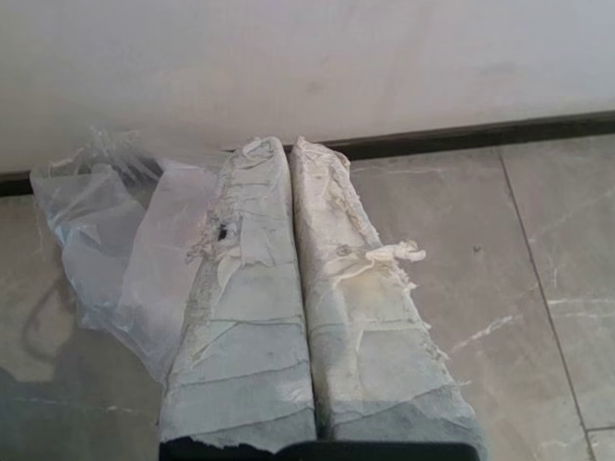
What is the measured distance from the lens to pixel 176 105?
2.149ft

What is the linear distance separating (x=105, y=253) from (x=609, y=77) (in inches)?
24.78

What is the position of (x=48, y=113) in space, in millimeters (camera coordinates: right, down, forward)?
(-289, -129, 624)

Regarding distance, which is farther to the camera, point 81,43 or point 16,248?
point 16,248

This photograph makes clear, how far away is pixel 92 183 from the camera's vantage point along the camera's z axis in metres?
0.56

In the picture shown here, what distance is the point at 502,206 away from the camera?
2.684 feet

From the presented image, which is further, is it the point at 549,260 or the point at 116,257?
the point at 549,260

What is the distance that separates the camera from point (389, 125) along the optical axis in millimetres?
781

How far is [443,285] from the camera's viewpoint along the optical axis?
77.2 centimetres

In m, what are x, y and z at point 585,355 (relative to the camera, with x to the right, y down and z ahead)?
(0.326, 0.147, 0.758)

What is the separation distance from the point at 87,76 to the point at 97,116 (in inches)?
3.15

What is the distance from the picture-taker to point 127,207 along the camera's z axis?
1.850 ft

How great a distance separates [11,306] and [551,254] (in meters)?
0.69

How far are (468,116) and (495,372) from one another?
0.32 m

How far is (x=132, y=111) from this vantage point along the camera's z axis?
0.65 m

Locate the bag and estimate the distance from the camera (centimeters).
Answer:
(112, 255), 51.6 centimeters

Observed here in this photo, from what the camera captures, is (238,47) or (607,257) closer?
(238,47)

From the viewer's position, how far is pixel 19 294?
718 millimetres
